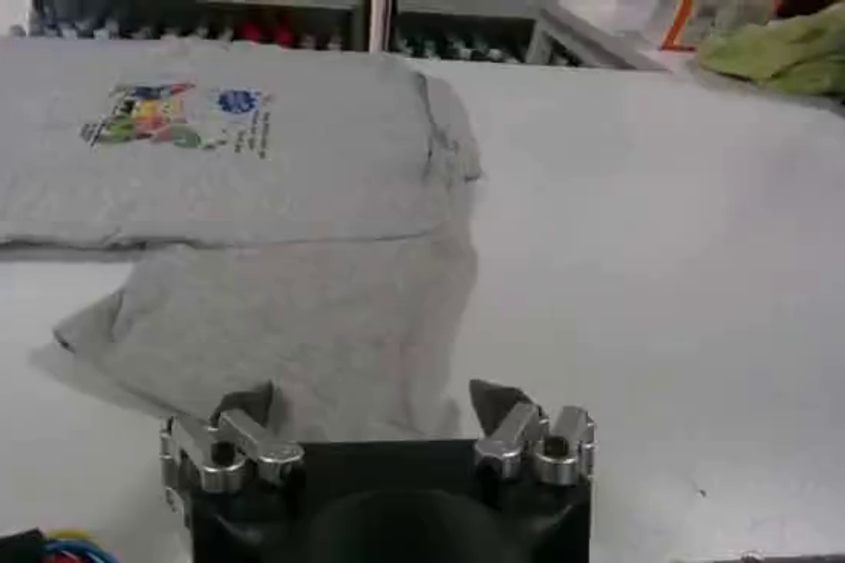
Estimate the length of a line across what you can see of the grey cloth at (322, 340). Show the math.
Actual span ~ 18.8 cm
Opposite edges: (78, 357), (455, 331)
Span in the image = sqrt((455 - 78)**2 + (357 - 331)**2) = 378 px
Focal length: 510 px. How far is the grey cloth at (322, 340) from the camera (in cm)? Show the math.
Depth = focal length * actual span / span in the image = 510 * 18.8 / 378 = 25.4 cm
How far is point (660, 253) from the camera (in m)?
0.344
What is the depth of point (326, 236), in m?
0.326
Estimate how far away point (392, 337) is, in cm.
26.3
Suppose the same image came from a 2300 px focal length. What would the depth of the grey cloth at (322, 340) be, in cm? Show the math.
Depth = focal length * actual span / span in the image = 2300 * 18.8 / 378 = 114.4 cm
